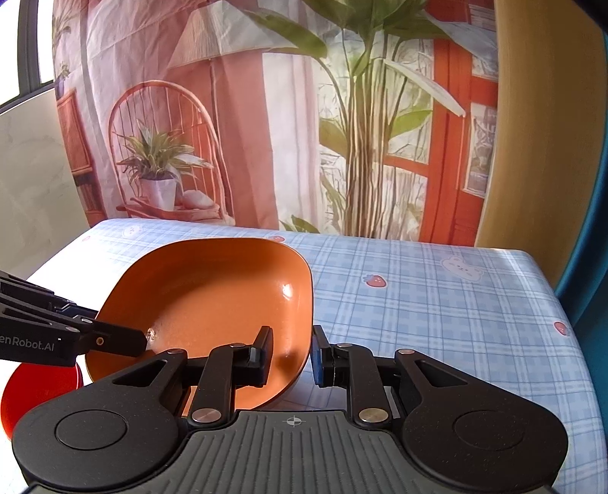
Does this frame include the blue checked cloth? Return a boolean. true
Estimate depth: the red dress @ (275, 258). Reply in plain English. I can't spot any red dress.
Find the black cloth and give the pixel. I can't tell, because I don't see any black cloth.
Distance of point (510, 131) from the lens? Reply in plain English. That's 30.6 cm.
point (487, 349) further than 10 cm from cam
Return a boolean. true
